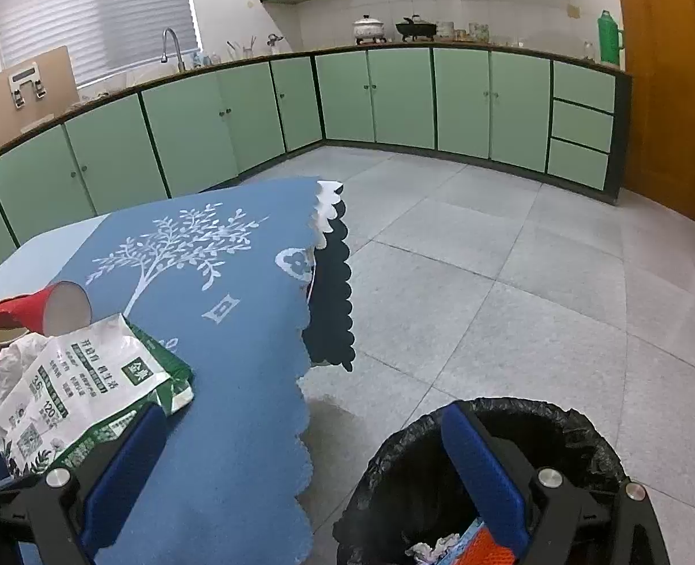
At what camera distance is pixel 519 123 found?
1.693 metres

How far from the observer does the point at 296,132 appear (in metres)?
2.350

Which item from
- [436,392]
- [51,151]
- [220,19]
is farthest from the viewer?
[220,19]

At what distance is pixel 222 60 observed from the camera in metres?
2.138

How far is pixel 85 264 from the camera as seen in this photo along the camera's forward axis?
330 millimetres

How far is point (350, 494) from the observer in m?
0.576

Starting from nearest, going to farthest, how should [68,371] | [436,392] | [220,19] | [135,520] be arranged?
[135,520] → [68,371] → [436,392] → [220,19]

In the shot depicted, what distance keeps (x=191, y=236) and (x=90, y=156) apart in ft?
4.989

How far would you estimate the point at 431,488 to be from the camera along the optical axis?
0.405 m

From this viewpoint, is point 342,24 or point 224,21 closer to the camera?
point 224,21

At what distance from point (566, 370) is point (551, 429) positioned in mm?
512

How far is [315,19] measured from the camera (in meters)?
2.470

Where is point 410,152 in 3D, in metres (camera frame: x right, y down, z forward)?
(0.442, -0.881, 2.245)

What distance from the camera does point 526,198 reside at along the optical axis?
62.67 inches

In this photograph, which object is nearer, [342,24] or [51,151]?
[51,151]

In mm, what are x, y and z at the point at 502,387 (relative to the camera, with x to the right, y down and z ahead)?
(373, 237, 746)

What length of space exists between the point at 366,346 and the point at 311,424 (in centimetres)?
25.8

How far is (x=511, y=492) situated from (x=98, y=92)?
2084mm

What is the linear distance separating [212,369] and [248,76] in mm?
2209

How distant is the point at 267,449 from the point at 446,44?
2.227 m

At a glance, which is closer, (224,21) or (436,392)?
(436,392)

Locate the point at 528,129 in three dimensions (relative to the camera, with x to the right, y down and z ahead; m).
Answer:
(1.048, -0.878, 1.673)

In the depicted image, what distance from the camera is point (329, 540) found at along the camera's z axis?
0.503 m
